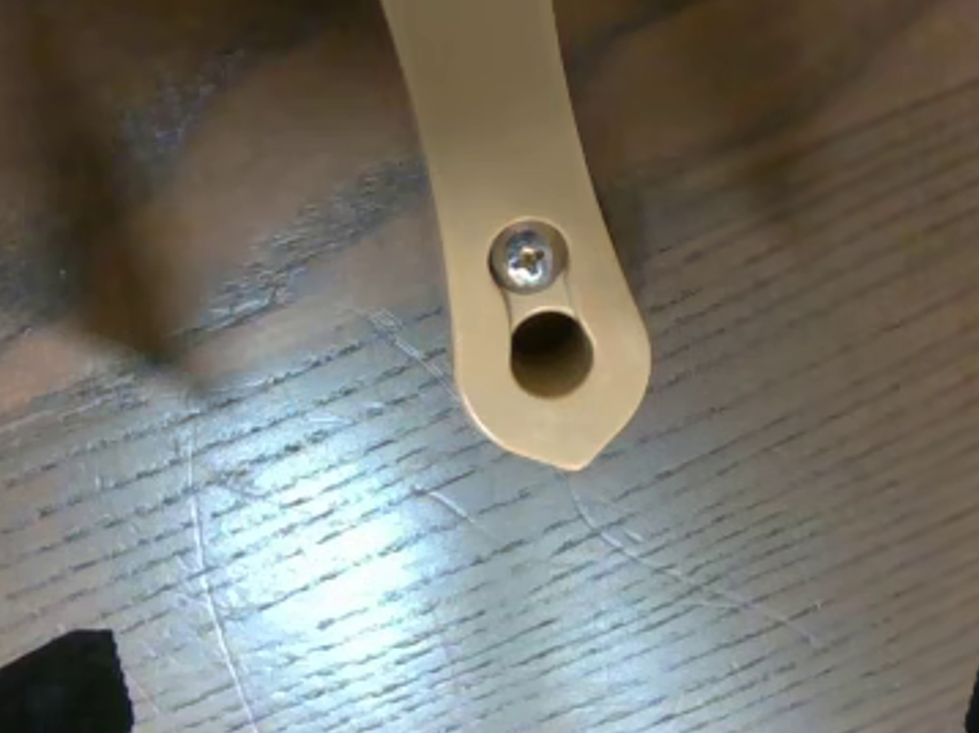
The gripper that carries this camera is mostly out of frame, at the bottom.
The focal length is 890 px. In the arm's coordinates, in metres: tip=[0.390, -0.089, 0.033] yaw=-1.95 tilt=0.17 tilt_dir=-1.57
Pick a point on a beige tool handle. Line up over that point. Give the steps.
Beige tool handle: at (553, 359)
Going straight down, the gripper lands at: (496, 506)
Error right in the image ≈ 0.006 m
Error up in the image ≈ 0.028 m
Image right, in the arm's axes = (cos(yaw), sin(yaw)) = (cos(-1.95), sin(-1.95)) = (-0.370, -0.929)
Image up, in the arm's axes = (-sin(yaw), cos(yaw)) = (0.929, -0.370)
Move = error right × image right + error up × image up = 0.006 × (-0.370, -0.929) + 0.028 × (0.929, -0.370) = (0.024, -0.016) m
Goal = tip + move = (0.390, -0.089) + (0.024, -0.016) = (0.414, -0.105) m
Distance to move = √(0.024² + (-0.016)²) = 0.029 m
Lined up before moving (within 0.02 m)? 0.029 ≥ 0.02, so no
